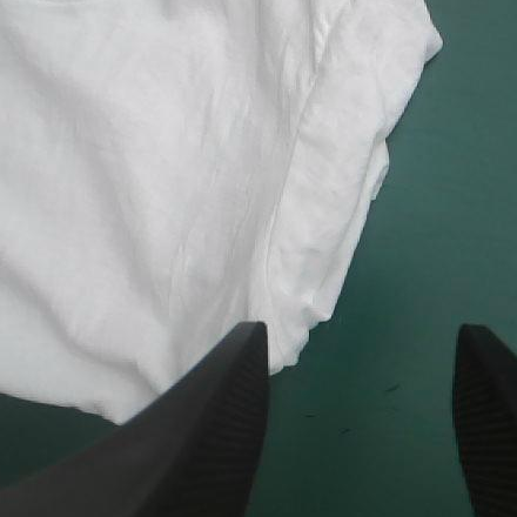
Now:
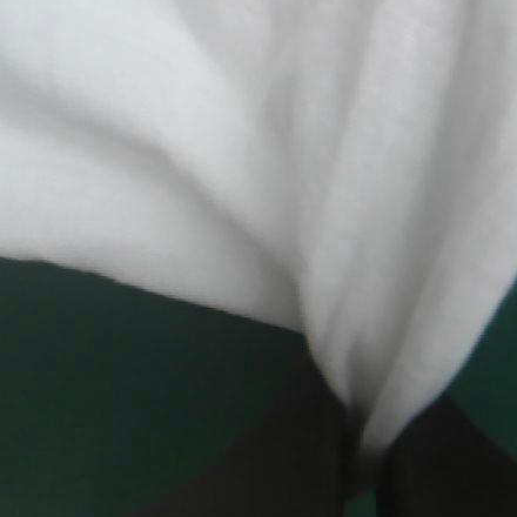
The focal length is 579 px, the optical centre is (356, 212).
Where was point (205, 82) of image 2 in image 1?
[153, 340]
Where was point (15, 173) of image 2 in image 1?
[70, 372]
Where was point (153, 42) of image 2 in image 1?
[136, 325]
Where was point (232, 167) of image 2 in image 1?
[158, 373]
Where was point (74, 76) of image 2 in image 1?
[104, 337]
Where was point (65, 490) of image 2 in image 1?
out of view
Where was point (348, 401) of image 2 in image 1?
on the gripper
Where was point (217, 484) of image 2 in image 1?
on the gripper
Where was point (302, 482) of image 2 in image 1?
on the gripper
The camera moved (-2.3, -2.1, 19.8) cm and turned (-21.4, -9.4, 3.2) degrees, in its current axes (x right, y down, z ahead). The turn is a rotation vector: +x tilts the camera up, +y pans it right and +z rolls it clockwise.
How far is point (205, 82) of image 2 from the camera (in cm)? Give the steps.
Match in image 1: (153, 340)
Lens distortion: small
Without the rotation = (153, 340) rotated by (21.4, 9.4, -3.2) degrees = (259, 128)
Parallax in x = 259 - 205 = 54 px
Pixels from centre = 259 - 356 = -97 px
Depth = (focal length * move right - pixels from centre * move ahead) / parallax = (579 * (-2.3) - (-97) * 19.8) / 54 = (-1331.7 - (-1920.6)) / 54 = 588.9 / 54 = 10.9 cm
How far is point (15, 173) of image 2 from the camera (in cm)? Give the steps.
Match in image 1: (70, 372)
Lens distortion: small
Without the rotation = (70, 372) rotated by (21.4, 9.4, -3.2) degrees = (191, 160)
Parallax in x = 191 - 15 = 176 px
Pixels from centre = 191 - 356 = -165 px
Depth = (focal length * move right - pixels from centre * move ahead) / parallax = (579 * (-2.3) - (-165) * 19.8) / 176 = (-1331.7 - (-3267)) / 176 = 1935.3 / 176 = 11.0 cm
